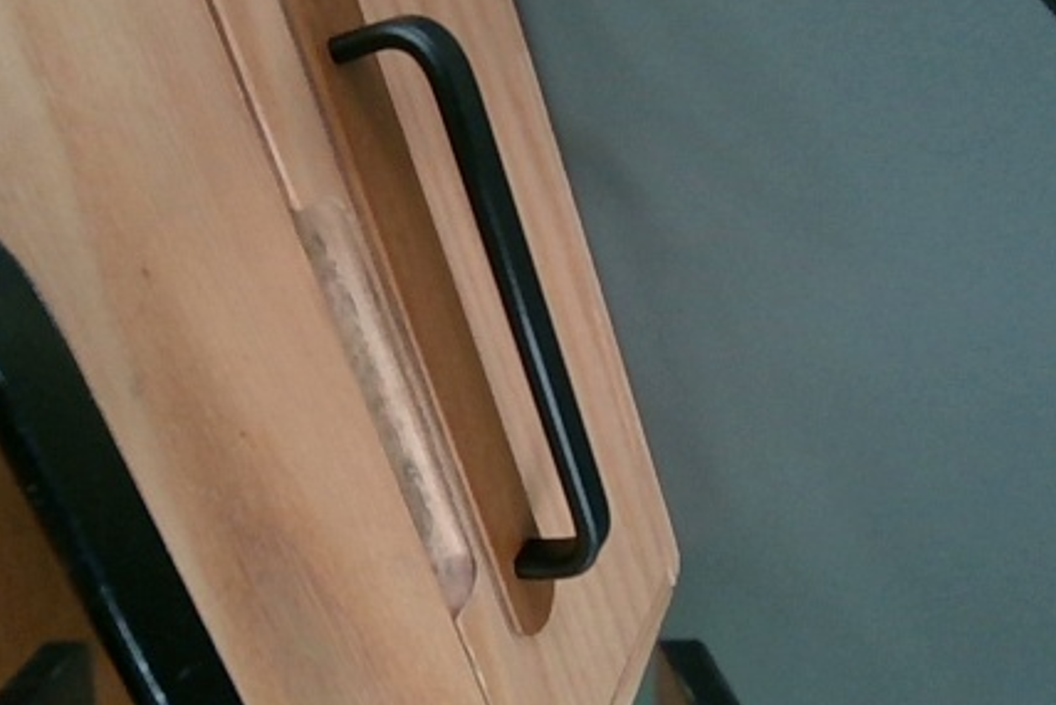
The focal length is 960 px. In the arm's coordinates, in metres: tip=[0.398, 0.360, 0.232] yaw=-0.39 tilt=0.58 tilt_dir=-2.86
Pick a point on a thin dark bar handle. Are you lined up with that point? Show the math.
Thin dark bar handle: pixel (40, 456)
Where the gripper would land: (705, 194)
Offset right in the picture: about -0.030 m
Offset up in the picture: about 0.048 m (as if seen from straight overhead; perspective puts the point's pixel below the landing spot)
Picture right, in the arm's axes = (cos(yaw), sin(yaw)) = (cos(-0.39), sin(-0.39)) = (0.925, -0.380)
Picture up, in the arm's axes = (-sin(yaw), cos(yaw)) = (0.380, 0.925)
Move = offset right * picture right + offset up * picture up = -0.030 * (0.925, -0.380) + 0.048 * (0.380, 0.925) = (-0.010, 0.056) m
New position = tip + move = (0.398, 0.360) + (-0.010, 0.056) = (0.388, 0.416) m
Distance to move = sqrt((-0.010)^2 + 0.056^2) = 0.057 m
Lined up (within 0.02 m)? 0.057 >= 0.02, so no
